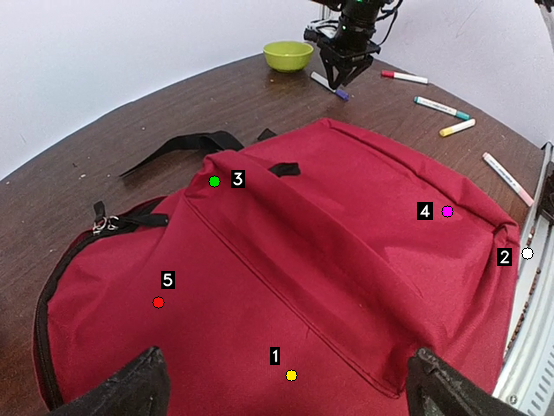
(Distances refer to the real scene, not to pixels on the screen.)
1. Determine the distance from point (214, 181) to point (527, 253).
402 millimetres
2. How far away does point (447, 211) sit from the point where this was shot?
255 millimetres
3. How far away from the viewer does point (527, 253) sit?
301 millimetres
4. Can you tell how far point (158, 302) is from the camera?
179 millimetres
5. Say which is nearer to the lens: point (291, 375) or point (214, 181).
point (291, 375)
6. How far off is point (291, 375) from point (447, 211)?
207 millimetres
